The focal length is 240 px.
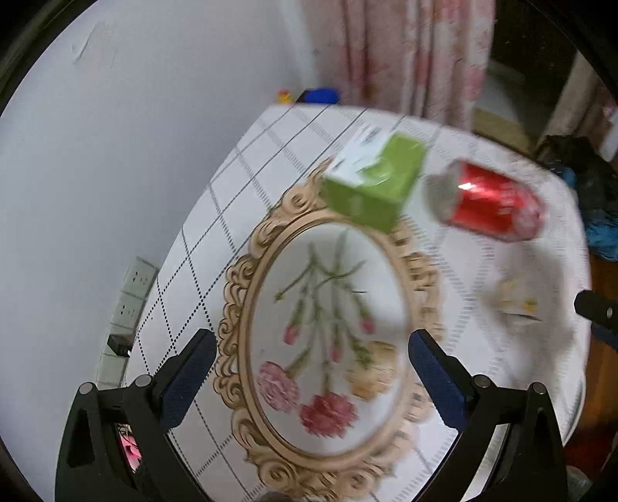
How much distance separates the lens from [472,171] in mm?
163

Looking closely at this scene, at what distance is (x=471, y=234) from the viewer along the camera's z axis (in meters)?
0.21

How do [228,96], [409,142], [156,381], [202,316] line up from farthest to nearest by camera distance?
1. [228,96]
2. [202,316]
3. [409,142]
4. [156,381]

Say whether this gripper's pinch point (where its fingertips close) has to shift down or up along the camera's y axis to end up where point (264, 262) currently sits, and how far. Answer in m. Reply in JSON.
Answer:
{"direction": "up", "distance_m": 0.035}

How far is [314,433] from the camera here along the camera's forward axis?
16.8cm

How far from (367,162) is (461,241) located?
12.6 cm

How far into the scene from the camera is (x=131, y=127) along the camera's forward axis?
32.6 cm

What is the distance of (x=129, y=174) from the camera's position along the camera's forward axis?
368 millimetres

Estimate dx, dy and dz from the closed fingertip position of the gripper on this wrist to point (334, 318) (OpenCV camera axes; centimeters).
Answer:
(2.1, 1.4, 7.4)

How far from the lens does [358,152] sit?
19.6cm

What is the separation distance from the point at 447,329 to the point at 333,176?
6.64 inches

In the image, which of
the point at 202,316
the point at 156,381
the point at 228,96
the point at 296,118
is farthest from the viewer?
the point at 228,96

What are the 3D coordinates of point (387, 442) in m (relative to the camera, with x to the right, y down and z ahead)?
(0.066, 0.155, 0.153)

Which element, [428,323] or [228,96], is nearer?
[428,323]

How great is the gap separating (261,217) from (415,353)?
21.5cm

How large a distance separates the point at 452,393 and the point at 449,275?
16.2 centimetres

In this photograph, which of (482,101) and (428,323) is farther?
(482,101)

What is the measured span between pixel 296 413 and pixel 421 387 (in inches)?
4.40

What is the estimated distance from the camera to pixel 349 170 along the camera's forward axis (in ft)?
0.62

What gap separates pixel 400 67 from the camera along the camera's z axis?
547 millimetres

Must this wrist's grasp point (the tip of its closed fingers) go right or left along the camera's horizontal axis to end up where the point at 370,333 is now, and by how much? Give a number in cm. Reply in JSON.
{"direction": "right", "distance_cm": 5.2}

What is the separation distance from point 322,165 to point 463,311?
0.743ft

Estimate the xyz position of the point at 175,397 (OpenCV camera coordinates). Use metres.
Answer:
(-0.048, 0.048, 0.064)

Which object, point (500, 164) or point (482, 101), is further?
point (482, 101)

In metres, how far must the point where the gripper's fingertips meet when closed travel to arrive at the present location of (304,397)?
0.10

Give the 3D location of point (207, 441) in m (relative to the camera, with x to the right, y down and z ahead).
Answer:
(-0.107, 0.184, 0.175)

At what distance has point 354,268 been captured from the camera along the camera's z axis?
219mm
